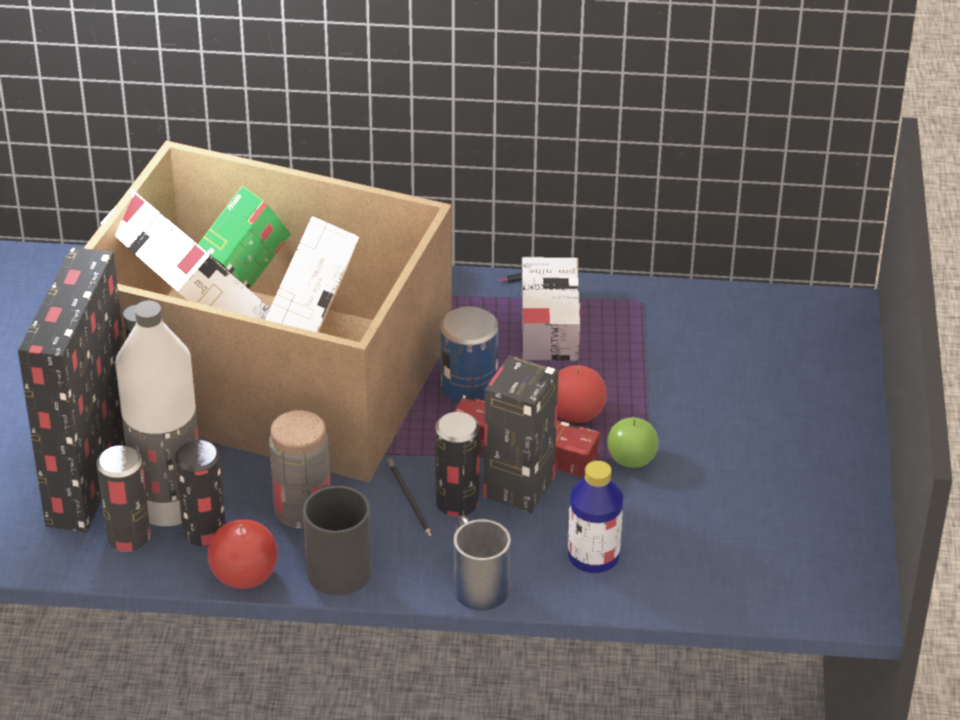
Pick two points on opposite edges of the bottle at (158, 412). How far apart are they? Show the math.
True size ≈ 8.6 cm
Endpoints: (122, 417), (195, 409)
Size in the image = √((195 - 122)² + (417 - 409)²) = 73 px
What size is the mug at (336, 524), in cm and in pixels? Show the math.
True size ≈ 13.0 cm
Endpoints: (335, 486), (339, 595)
Size in the image = √((339 - 335)² + (595 - 486)²) = 109 px
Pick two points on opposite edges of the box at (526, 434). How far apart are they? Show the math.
True size ≈ 9.2 cm
Endpoints: (484, 433), (555, 435)
Size in the image = √((555 - 484)² + (435 - 433)²) = 71 px
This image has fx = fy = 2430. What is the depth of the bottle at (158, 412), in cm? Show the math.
Depth = focal length × true size / size in the image = 2430 × 8.6 / 73 = 286.3 cm
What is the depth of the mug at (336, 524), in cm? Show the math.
Depth = focal length × true size / size in the image = 2430 × 13.0 / 109 = 289.8 cm
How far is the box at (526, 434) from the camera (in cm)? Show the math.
Depth = focal length × true size / size in the image = 2430 × 9.2 / 71 = 314.9 cm
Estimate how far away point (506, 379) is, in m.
2.917
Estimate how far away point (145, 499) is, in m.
2.917
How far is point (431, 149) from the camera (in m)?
3.463
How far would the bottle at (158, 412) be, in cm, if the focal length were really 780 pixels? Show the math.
Depth = focal length × true size / size in the image = 780 × 8.6 / 73 = 91.9 cm
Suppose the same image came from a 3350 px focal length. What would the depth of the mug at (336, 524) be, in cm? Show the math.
Depth = focal length × true size / size in the image = 3350 × 13.0 / 109 = 399.5 cm
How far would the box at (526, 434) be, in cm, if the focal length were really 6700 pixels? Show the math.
Depth = focal length × true size / size in the image = 6700 × 9.2 / 71 = 868.2 cm
